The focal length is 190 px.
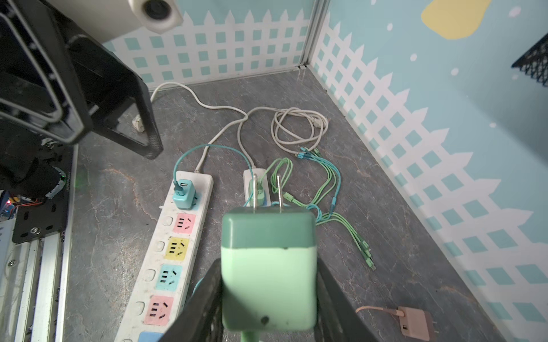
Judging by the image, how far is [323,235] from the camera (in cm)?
41.6

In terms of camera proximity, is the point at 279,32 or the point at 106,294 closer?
the point at 106,294

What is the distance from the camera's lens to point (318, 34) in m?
0.69

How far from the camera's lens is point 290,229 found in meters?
0.08

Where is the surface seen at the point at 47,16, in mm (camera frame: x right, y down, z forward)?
(-127, -79, 109)

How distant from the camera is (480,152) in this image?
370mm

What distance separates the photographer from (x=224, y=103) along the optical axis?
0.57 m

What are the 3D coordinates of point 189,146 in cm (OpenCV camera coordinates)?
(-19.9, -4.2, 48.3)

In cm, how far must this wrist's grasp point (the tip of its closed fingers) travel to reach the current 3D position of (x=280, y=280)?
1.8

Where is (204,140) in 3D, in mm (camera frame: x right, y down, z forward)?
(-167, -56, 496)

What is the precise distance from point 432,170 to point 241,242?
54.7 cm

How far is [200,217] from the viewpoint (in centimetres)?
37.2

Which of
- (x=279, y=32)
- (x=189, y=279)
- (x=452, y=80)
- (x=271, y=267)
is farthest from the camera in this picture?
(x=279, y=32)

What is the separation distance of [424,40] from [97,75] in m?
0.57

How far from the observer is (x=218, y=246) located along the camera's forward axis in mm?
378

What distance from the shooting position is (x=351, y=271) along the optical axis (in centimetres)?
38.6

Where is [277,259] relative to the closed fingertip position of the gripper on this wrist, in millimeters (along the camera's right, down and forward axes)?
(4, -13, -15)

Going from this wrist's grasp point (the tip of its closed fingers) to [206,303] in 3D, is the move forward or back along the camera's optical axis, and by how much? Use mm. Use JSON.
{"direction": "back", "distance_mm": 26}

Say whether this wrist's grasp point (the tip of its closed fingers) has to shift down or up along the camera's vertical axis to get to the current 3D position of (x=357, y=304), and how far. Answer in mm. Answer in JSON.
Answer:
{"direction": "down", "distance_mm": 198}

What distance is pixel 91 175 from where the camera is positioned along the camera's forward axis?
16.22 inches

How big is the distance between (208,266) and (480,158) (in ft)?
1.83

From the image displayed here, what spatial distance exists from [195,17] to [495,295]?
0.94 meters

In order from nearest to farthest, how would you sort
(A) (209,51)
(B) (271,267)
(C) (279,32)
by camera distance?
(B) (271,267) < (A) (209,51) < (C) (279,32)

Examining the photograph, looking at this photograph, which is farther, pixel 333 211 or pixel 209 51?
pixel 209 51

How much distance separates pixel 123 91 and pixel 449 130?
569mm

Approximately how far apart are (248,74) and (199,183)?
1.608ft

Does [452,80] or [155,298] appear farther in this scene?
[452,80]
